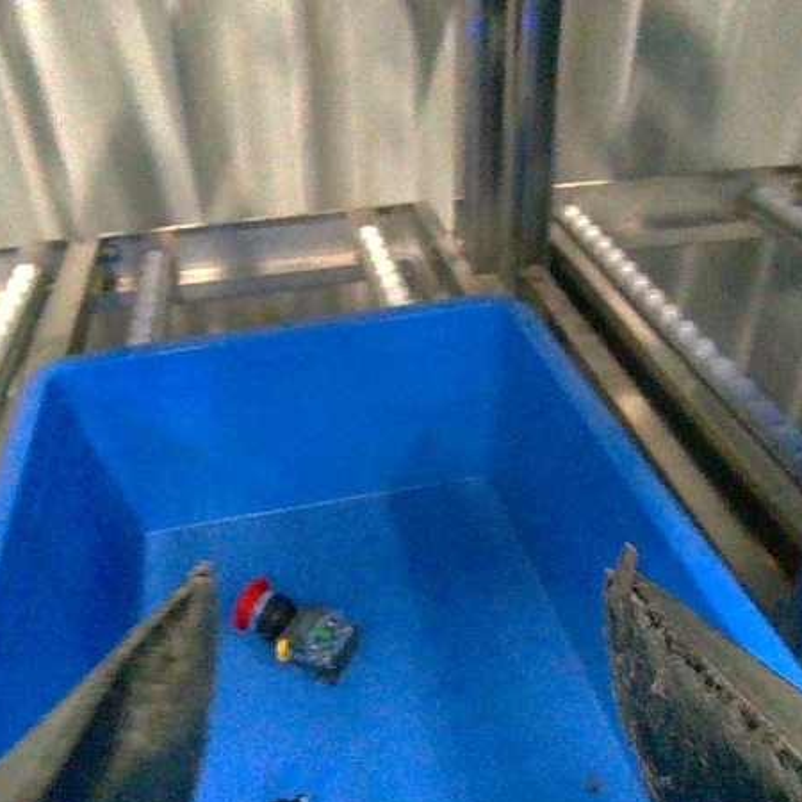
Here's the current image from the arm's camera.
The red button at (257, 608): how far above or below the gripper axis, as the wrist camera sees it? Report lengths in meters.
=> down by 0.265
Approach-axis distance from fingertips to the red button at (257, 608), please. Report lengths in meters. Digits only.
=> 0.275
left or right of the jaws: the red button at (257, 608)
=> left
